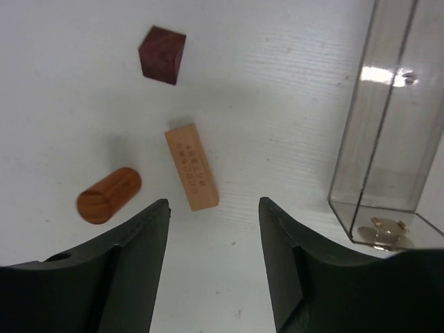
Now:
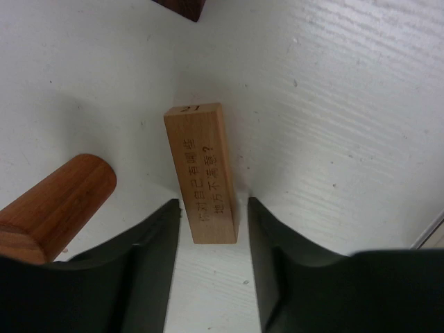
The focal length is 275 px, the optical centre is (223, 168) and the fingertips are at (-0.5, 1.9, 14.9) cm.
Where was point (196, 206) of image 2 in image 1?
[189, 183]
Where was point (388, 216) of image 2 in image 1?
[304, 173]
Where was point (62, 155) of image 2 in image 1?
[108, 170]
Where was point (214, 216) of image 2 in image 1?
[200, 188]
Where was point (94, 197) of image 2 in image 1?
[130, 186]
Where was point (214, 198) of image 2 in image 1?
[198, 176]
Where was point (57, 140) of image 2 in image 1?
[106, 161]
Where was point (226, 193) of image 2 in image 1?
[205, 172]
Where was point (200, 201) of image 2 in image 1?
[190, 180]
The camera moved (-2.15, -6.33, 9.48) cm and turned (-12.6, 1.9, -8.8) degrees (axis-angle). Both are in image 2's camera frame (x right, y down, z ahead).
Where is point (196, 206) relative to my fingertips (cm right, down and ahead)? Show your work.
In image 1: (189, 183)
Lens distortion: small
Without the rotation = (189, 183) rotated by (12.6, -1.9, 8.8) degrees = (182, 116)
Shift in y = 116 − 206 = -90 px
Pixels from centre = 116 − 168 = -52 px
Depth = (focal length × move down − pixels from centre × move ahead) / shift = (275 × (-6.33) − (-52) × 9.48) / (-90) = (-1740.75 − (-492.96)) / (-90) = -1247.79 / (-90) = 13.9 cm
Right of the camera = (x − centre x) × depth / focal length = (196 − 223) × 13.9 / 275 = -1.4 cm
Down from the camera = (y − centre y) × depth / focal length = (206 − 168) × 13.9 / 275 = 1.9 cm
Offset = (right, down, depth) − fingertips = (-1.4, 1.9, 13.9) − (-0.5, 1.9, 14.9) = (-0.9, 0.0, -1.0) cm
If I closed now, would that point be between the fingertips? yes
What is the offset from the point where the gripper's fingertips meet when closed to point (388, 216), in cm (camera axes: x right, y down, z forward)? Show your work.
In image 1: (304, 173)
Lens distortion: small
Without the rotation = (304, 173) rotated by (12.6, -1.9, 8.8) degrees = (298, 124)
Shift in y = 124 − 216 = -92 px
Pixels from centre = 124 − 168 = -44 px
Depth = (focal length × move down − pixels from centre × move ahead) / shift = (275 × (-6.33) − (-44) × 9.48) / (-92) = (-1740.75 − (-417.12)) / (-92) = -1323.63 / (-92) = 14.4 cm
Right of the camera = (x − centre x) × depth / focal length = (388 − 223) × 14.4 / 275 = 8.6 cm
Down from the camera = (y − centre y) × depth / focal length = (216 − 168) × 14.4 / 275 = 2.5 cm
Offset = (right, down, depth) − fingertips = (8.6, 2.5, 14.4) − (-0.5, 1.9, 14.9) = (9.1, 0.6, -0.5) cm
If I closed now, would that point be between the fingertips? no
